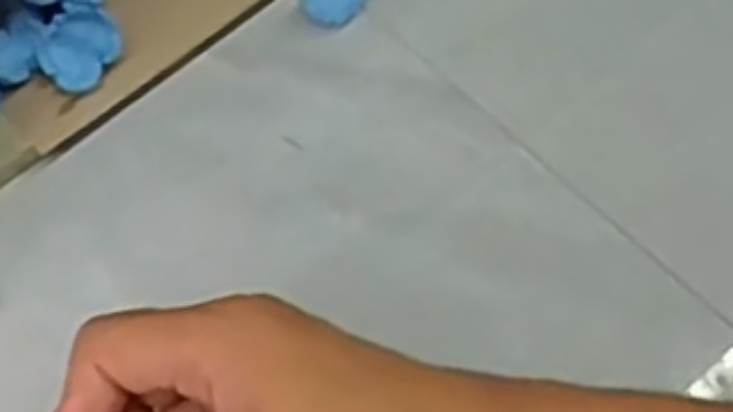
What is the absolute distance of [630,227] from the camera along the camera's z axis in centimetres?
48.6

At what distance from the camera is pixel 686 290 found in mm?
474

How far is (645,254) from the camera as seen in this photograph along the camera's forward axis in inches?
18.97

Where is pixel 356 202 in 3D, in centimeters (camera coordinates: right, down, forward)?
(-0.4, -0.1, 48.2)

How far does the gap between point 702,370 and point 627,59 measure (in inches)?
5.14

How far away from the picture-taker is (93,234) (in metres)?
0.469

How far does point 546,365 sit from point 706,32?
16.2 cm

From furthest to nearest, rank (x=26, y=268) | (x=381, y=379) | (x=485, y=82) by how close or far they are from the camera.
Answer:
(x=485, y=82) > (x=26, y=268) > (x=381, y=379)

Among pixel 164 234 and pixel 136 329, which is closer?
pixel 136 329

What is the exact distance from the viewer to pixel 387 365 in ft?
1.227

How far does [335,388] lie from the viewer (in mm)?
366

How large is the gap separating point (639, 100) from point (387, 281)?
0.410 ft

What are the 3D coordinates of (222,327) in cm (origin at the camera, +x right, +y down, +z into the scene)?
(-4.1, 3.4, 37.5)

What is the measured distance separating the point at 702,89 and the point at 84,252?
0.245 meters

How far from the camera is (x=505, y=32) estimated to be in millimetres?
522

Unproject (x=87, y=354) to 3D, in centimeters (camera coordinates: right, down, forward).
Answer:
(-8.1, 4.3, 38.0)

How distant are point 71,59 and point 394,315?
0.493 ft

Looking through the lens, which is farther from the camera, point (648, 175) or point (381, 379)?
point (648, 175)

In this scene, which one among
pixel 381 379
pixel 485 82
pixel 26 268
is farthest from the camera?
pixel 485 82

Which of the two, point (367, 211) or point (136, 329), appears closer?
point (136, 329)

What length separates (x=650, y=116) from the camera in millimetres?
512

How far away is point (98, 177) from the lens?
1.565 ft

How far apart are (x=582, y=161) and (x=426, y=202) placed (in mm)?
62
